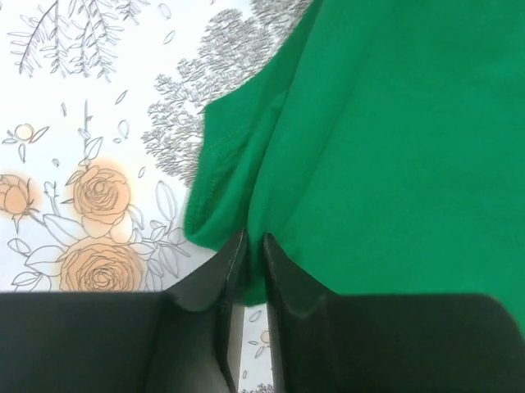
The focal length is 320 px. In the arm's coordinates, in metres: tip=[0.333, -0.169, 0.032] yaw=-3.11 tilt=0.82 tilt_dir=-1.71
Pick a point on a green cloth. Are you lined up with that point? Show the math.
Green cloth: pixel (371, 149)
Spot straight below the gripper: (253, 238)
Error right in the image ≈ 0.062 m
Error up in the image ≈ 0.043 m
Image right, in the arm's axes = (cos(yaw), sin(yaw)) = (cos(-3.11), sin(-3.11)) = (-1.000, -0.032)
Image up, in the arm's axes = (-sin(yaw), cos(yaw)) = (0.032, -1.000)
Move = error right × image right + error up × image up = 0.062 × (-1.000, -0.032) + 0.043 × (0.032, -1.000) = (-0.061, -0.045) m
Goal = tip + move = (0.333, -0.169) + (-0.061, -0.045) = (0.272, -0.214) m
Distance to move = √((-0.061)² + (-0.045)²) = 0.076 m
Lined up (within 0.02 m)? 0.076 ≥ 0.02, so no
